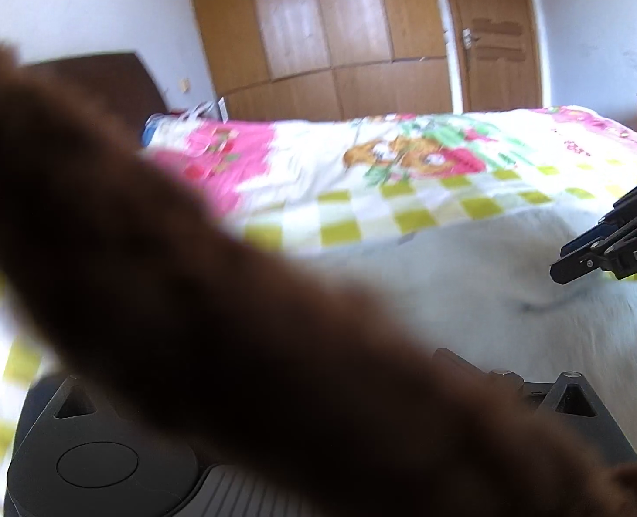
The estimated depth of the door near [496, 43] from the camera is 2175 mm.
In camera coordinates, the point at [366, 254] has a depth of 407 mm.
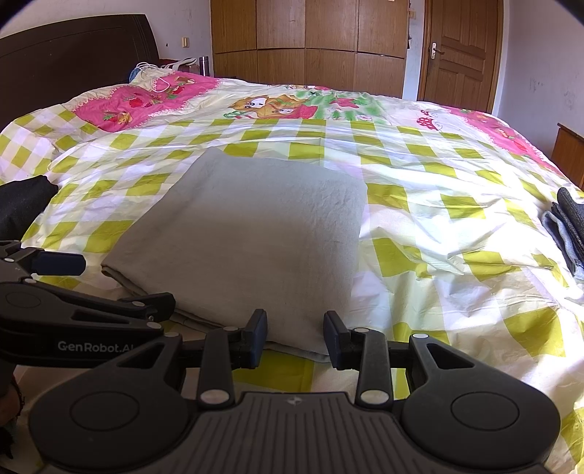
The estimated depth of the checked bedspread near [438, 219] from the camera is 298 mm.
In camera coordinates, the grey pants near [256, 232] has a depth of 236 mm.
